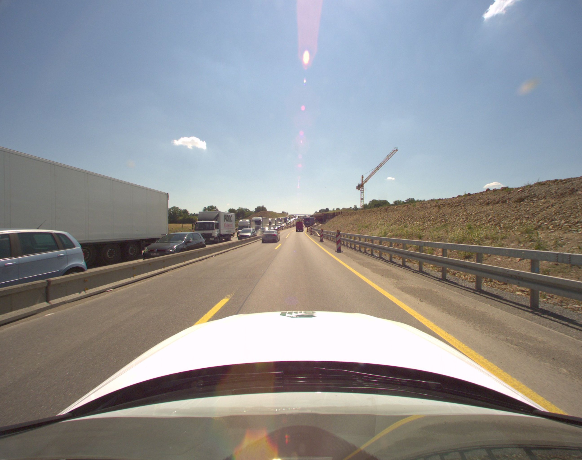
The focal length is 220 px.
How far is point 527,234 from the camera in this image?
10027 millimetres

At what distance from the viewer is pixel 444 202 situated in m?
20.7

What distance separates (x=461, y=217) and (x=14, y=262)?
2178cm

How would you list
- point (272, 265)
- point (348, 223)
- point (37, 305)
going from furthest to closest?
point (348, 223) → point (272, 265) → point (37, 305)

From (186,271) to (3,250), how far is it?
438 centimetres

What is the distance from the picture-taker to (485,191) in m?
17.8

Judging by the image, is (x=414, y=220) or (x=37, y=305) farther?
(x=414, y=220)

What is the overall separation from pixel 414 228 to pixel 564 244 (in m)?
10.7

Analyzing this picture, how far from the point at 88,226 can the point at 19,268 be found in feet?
17.7

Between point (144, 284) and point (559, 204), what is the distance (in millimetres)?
18055

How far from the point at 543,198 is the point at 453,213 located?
6.15m

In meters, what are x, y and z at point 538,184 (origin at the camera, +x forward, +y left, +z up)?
(13.64, -15.25, 2.70)

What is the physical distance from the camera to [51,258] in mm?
5037

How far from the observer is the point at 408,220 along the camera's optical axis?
2348 cm

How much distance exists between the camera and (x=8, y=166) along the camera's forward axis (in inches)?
255

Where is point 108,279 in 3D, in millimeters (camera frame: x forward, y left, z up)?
(5730, 4917, -1308)

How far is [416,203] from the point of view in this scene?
27.8 meters

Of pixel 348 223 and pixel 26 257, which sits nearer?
pixel 26 257

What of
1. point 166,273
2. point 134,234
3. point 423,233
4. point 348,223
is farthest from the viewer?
point 348,223

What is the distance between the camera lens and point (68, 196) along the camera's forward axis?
8.21 meters

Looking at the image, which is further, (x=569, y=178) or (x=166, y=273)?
(x=569, y=178)

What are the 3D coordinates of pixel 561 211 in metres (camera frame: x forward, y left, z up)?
(10.26, -12.58, 0.81)

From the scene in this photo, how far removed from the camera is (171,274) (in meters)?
7.85
